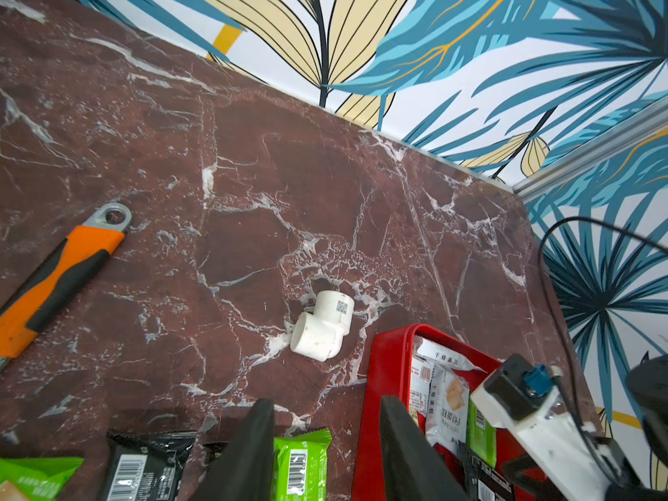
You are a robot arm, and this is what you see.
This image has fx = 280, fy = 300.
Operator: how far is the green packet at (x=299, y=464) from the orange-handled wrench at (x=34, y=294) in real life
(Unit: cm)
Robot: 21.5 centimetres.
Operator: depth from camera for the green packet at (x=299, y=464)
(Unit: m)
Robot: 0.217 metres.
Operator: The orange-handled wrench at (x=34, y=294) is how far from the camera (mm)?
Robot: 175 millimetres.
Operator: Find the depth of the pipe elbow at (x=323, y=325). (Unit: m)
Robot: 0.250 metres.
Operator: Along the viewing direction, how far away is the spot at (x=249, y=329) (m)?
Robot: 0.248 metres.
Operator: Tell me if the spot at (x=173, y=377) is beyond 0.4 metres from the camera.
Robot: No.
